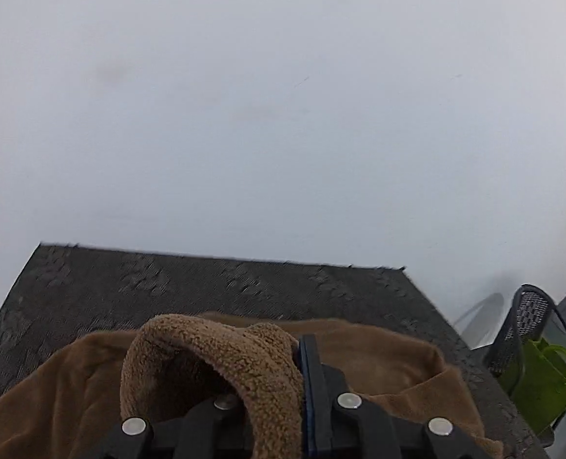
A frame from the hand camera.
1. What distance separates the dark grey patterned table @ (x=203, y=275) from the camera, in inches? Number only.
19.2
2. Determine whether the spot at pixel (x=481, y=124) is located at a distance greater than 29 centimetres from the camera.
yes
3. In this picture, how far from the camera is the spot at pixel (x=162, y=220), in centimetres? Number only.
48.7
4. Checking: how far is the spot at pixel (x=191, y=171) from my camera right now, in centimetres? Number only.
46.7
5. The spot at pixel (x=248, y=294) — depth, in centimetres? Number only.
48.0
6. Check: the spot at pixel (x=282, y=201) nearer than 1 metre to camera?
yes
